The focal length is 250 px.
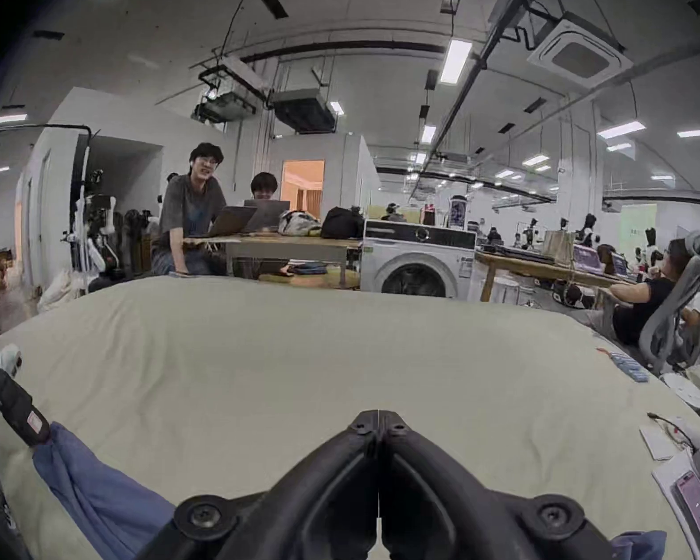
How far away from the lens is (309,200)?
6676 mm

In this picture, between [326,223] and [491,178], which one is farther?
[491,178]

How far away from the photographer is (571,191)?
166.26 inches

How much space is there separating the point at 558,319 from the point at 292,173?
22.472 feet

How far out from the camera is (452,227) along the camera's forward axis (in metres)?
1.246

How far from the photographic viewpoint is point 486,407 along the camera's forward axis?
0.318 meters

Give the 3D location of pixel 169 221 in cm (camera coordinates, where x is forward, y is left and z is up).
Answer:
(121.5, 105.7, 35.9)

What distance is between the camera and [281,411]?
31.0 cm

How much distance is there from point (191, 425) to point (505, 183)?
358.86 inches

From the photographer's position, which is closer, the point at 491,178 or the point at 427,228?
the point at 427,228

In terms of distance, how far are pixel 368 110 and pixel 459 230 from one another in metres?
7.797

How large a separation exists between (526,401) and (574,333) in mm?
556

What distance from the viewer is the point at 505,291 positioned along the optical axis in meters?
1.960

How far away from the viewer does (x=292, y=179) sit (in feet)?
21.405

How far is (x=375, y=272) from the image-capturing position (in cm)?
130.1

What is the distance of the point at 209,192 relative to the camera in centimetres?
149.4

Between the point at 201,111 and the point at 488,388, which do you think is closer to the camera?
the point at 488,388

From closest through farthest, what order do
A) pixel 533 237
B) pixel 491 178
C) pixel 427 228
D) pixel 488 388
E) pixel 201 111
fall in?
1. pixel 488 388
2. pixel 427 228
3. pixel 201 111
4. pixel 533 237
5. pixel 491 178

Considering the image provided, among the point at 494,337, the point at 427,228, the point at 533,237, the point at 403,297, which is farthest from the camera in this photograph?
the point at 533,237

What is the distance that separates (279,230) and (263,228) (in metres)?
0.125

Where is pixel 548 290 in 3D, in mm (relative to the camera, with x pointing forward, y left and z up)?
(3795, -3768, -126)

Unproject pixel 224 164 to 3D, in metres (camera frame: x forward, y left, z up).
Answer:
(5.299, 3.079, 2.831)

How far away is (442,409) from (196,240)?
4.619ft
